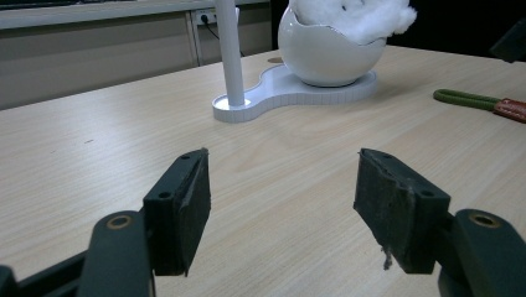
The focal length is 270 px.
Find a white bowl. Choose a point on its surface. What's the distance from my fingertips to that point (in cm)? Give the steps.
Where the fingertips would meet: pixel (285, 166), depth ≈ 11.4 cm
White bowl: pixel (328, 60), depth ≈ 30.2 cm
Ahead = object depth - fingertip depth = 30.2 - 11.4 = 18.8 cm
Right of the fingertips ≈ 6.4 cm
Down from the fingertips ≈ -10.7 cm
Distance = √(ahead² + right² + down²) = √(18.8² + 6.4² + (-10.7)²) = 22.6 cm
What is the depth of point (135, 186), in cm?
21.1
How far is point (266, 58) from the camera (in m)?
0.557
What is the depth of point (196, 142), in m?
0.266
